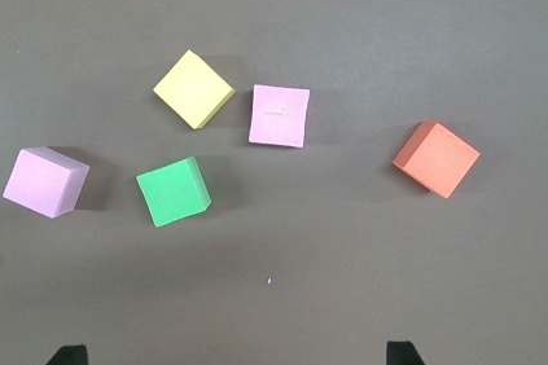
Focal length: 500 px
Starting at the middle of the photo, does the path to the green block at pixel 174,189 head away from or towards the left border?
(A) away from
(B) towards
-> (B) towards
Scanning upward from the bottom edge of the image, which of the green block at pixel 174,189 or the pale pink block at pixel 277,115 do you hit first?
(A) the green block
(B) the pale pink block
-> (A) the green block
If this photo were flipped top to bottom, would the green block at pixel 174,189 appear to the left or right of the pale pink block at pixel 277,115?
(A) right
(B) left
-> (B) left
